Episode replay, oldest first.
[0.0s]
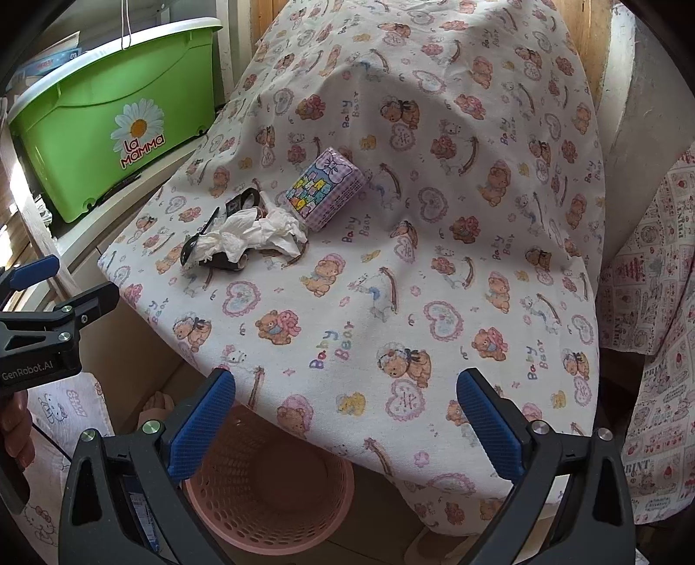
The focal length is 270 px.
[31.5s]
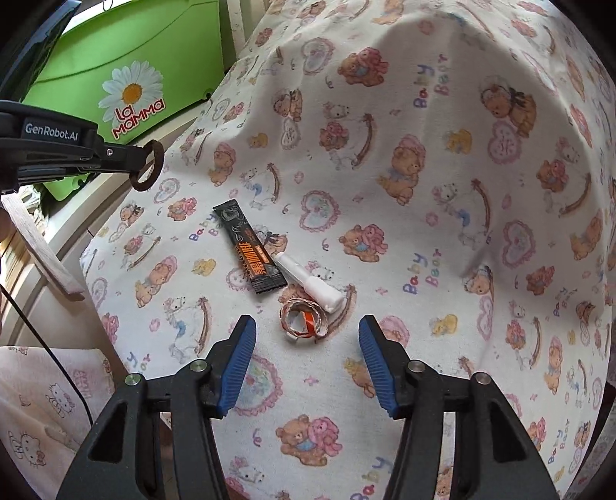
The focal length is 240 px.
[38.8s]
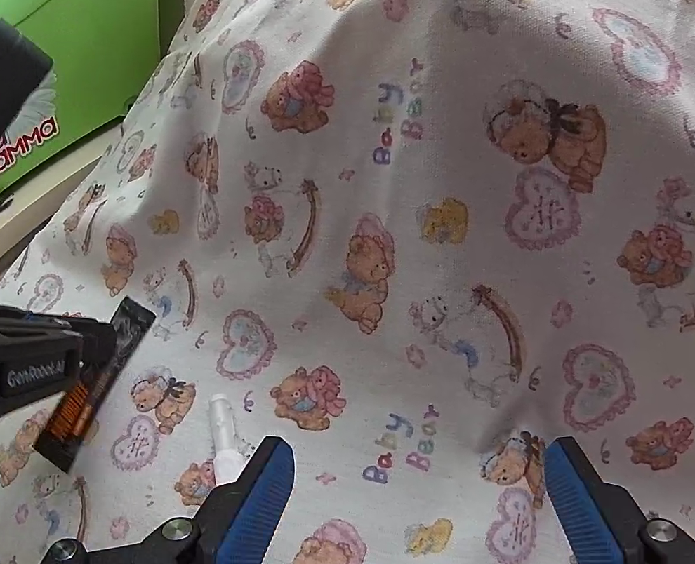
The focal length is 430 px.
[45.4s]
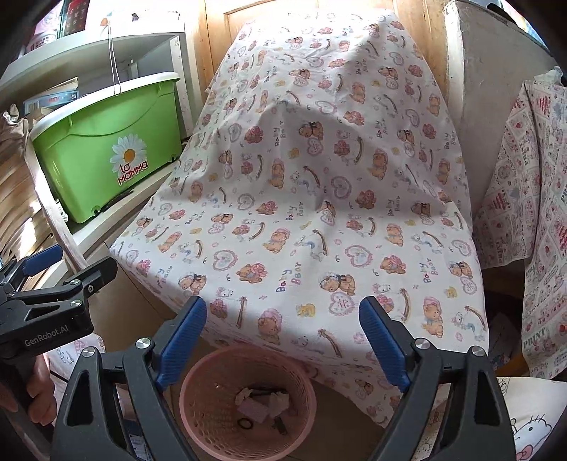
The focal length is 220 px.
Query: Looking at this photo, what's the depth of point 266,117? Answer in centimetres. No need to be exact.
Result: 31 centimetres
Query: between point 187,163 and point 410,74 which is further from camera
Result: point 187,163
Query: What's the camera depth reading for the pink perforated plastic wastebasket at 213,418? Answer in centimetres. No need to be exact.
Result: 33 centimetres
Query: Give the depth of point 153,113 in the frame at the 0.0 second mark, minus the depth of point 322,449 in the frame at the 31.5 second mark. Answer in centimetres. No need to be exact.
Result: 21 centimetres
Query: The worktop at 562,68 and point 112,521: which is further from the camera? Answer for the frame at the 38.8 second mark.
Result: point 112,521
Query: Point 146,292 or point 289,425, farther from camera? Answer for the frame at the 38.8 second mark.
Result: point 146,292
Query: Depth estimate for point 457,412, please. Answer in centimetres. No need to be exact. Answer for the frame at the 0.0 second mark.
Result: 15 centimetres
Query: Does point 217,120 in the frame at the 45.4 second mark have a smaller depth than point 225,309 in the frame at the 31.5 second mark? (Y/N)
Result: N
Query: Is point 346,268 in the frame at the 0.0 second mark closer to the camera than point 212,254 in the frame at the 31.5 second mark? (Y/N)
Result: N
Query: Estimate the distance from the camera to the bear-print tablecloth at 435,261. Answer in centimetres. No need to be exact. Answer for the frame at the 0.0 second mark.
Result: 24 centimetres
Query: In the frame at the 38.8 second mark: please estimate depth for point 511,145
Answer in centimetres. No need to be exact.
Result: 12 centimetres
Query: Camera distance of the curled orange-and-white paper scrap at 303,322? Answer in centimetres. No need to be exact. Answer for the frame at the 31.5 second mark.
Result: 13 centimetres
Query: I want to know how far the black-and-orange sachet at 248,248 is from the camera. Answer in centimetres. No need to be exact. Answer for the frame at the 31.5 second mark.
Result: 16 centimetres
